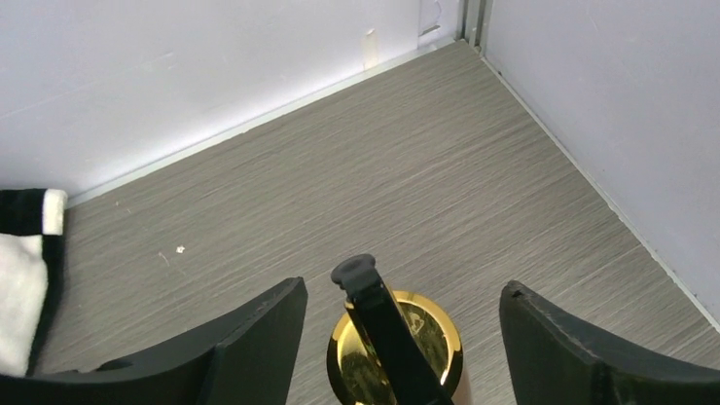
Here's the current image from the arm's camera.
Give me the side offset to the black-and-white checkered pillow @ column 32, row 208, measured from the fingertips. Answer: left 359 millimetres
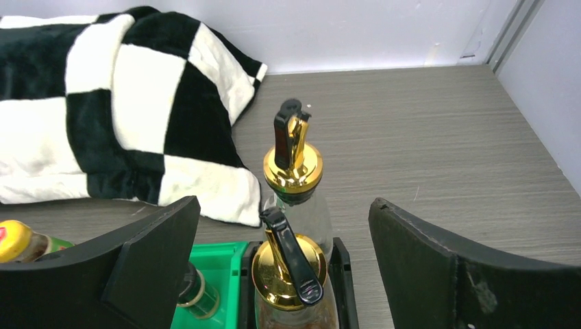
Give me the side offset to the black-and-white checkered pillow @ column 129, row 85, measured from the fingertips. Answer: left 198 millimetres
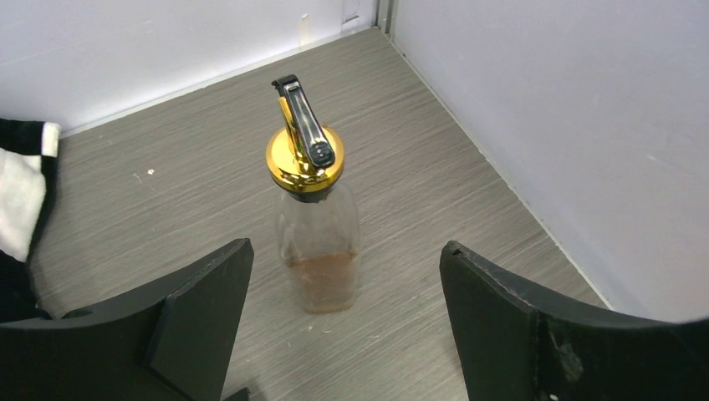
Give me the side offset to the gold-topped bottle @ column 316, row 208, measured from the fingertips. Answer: left 14 millimetres
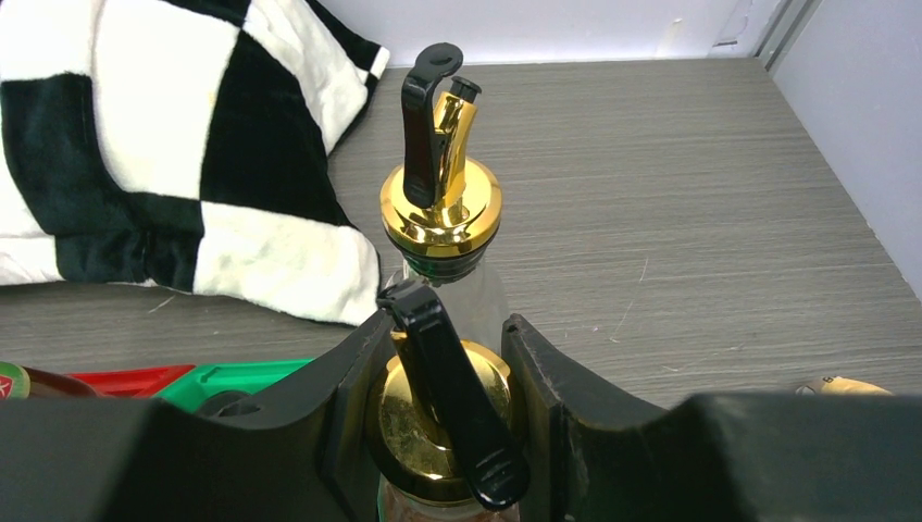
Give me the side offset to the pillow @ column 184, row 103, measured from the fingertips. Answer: left 185 millimetres
